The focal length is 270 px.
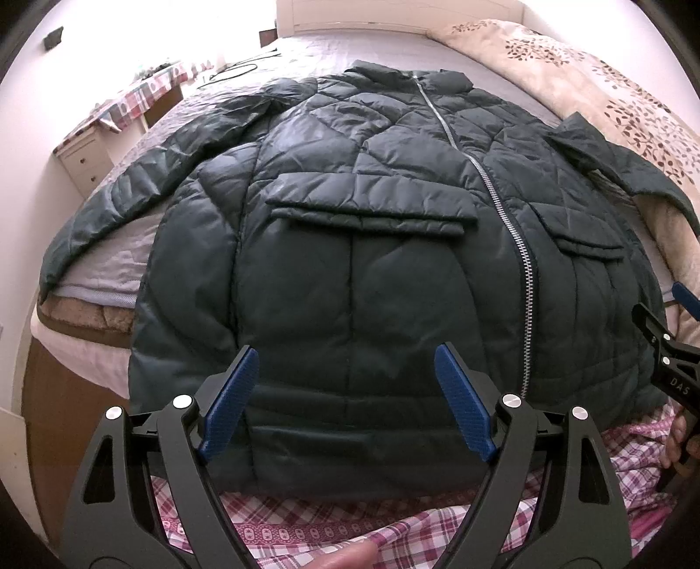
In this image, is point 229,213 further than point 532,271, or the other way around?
point 229,213

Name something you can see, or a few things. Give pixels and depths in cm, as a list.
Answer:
- bed (306, 57): 62.7 cm
- jacket (350, 218): 16.2 cm

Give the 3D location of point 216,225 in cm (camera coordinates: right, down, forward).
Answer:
(-9.1, -3.9, 17.0)

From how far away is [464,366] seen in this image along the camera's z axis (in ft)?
0.296

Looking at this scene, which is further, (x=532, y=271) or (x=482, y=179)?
(x=482, y=179)

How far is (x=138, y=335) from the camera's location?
130 millimetres

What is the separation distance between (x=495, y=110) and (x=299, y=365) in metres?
0.451

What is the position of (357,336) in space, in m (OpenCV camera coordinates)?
(0.006, 0.031, 0.143)

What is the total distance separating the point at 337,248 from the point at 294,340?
6.0 centimetres

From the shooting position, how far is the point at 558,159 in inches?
9.52

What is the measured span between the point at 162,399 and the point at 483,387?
0.532ft

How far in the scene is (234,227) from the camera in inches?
7.00

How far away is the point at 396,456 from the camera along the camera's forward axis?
0.399 feet

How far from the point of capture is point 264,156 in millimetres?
214

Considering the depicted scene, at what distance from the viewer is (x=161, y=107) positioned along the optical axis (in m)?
1.224

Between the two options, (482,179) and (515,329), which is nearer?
(515,329)

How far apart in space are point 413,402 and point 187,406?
112 millimetres

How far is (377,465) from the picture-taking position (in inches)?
4.73
